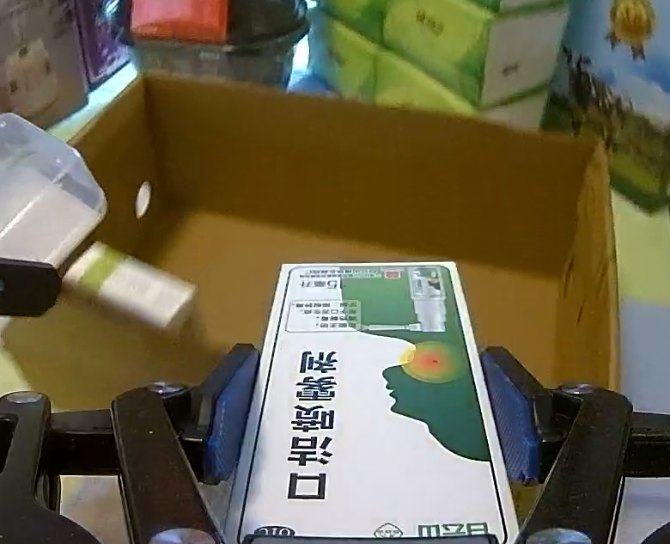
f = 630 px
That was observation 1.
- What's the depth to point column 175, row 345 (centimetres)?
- About 28.2 centimeters.
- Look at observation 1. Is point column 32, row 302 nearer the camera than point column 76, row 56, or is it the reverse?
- Point column 32, row 302.
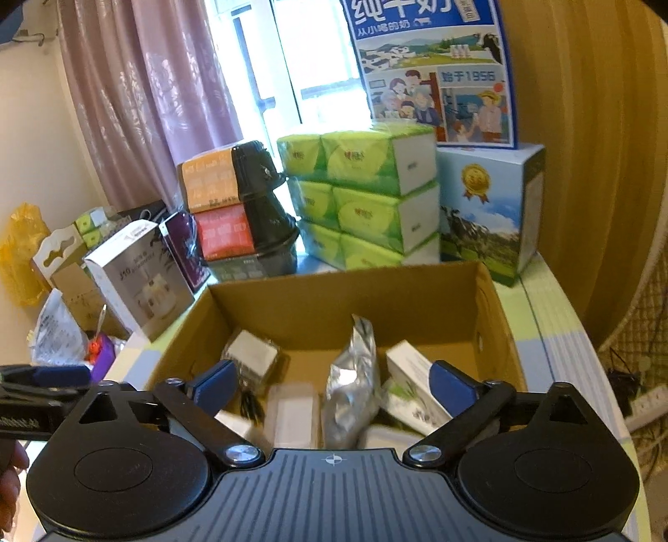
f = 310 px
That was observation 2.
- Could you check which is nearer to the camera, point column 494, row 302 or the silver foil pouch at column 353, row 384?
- Point column 494, row 302.
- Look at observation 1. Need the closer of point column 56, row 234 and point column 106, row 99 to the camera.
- Point column 56, row 234.
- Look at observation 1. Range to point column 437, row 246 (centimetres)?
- About 48.4 centimeters.
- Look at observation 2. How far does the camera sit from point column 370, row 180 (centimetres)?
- About 38.4 centimeters.
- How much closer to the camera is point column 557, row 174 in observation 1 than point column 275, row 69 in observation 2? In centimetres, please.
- 83.4 centimeters.
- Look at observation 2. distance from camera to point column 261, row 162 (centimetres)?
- About 46.1 centimeters.
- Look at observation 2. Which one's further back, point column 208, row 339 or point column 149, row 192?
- Point column 149, row 192.
